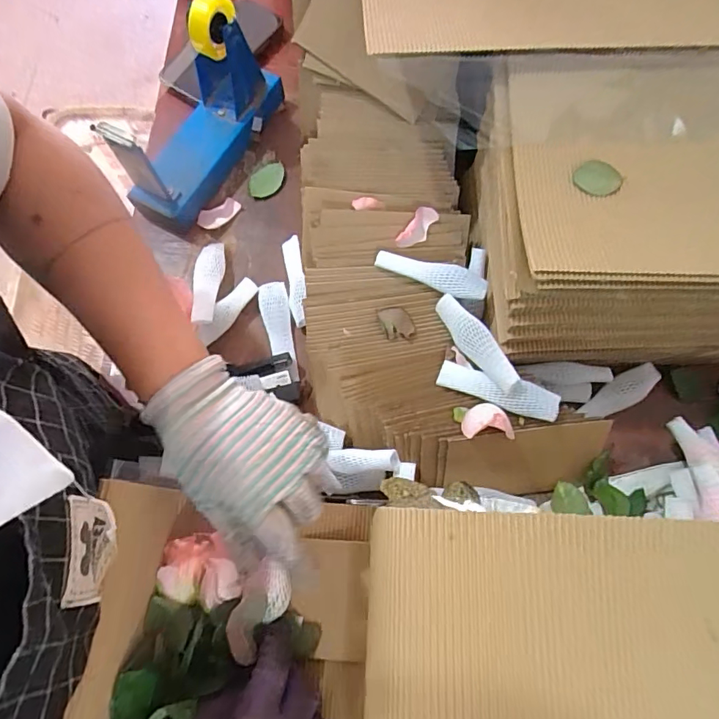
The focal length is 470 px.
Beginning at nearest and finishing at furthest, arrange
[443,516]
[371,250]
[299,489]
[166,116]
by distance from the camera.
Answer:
1. [443,516]
2. [299,489]
3. [371,250]
4. [166,116]

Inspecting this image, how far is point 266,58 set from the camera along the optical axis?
57.5 cm

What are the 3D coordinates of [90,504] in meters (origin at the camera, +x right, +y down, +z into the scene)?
(-0.120, 0.065, 0.211)

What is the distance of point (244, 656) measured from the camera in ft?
1.008

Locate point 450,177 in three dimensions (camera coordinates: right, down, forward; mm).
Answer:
(88, -176, 459)

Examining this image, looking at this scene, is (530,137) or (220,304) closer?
(530,137)

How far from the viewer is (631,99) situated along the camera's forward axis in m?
0.359

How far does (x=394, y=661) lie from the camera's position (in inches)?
8.66

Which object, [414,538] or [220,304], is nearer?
[414,538]

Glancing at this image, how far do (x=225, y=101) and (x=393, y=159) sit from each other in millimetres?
197

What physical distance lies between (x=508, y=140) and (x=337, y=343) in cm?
20.8

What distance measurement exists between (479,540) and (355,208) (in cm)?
32.7

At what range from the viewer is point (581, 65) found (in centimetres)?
36.0

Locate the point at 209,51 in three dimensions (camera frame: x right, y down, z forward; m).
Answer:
(-0.141, -0.290, 0.445)

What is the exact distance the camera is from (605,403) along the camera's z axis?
442 mm

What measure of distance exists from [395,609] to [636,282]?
0.830 feet

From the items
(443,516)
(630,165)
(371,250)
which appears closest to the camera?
(443,516)

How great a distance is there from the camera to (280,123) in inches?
21.28

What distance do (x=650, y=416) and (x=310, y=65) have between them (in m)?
0.474

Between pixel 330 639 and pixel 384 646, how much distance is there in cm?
13.7

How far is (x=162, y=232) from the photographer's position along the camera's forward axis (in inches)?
19.63

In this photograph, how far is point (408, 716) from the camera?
0.213 meters

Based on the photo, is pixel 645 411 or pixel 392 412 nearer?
pixel 392 412
